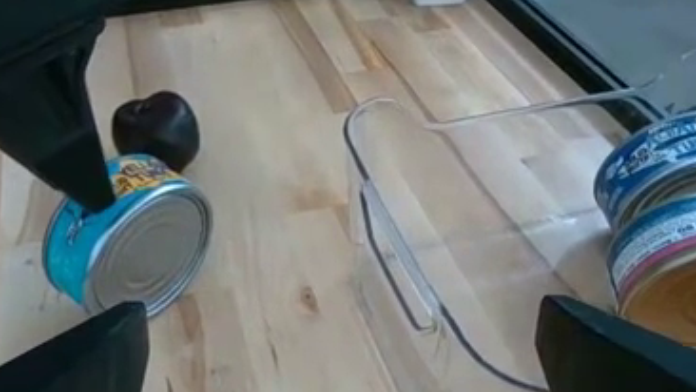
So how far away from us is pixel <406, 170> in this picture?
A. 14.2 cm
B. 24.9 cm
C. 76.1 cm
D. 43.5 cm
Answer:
D. 43.5 cm
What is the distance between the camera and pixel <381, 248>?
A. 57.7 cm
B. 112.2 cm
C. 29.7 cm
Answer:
C. 29.7 cm
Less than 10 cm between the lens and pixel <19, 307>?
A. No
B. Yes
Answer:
A. No
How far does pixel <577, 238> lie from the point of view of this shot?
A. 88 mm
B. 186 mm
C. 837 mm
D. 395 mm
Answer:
D. 395 mm
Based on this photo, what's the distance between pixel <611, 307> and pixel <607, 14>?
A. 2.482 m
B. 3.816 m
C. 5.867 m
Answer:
A. 2.482 m
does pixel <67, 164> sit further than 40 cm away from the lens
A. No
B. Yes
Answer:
A. No
